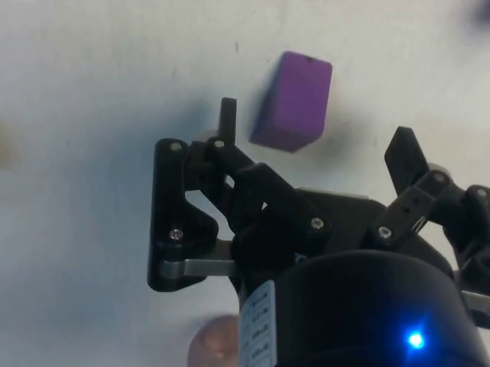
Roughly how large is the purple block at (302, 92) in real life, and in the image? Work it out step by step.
Real size ~ 5.6 cm
Edges: (281, 149), (315, 59)
Size in the image = sqrt((315 - 281)**2 + (149 - 59)**2) = 96 px
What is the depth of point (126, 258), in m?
0.323
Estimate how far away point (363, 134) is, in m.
0.287
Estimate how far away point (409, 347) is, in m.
0.101
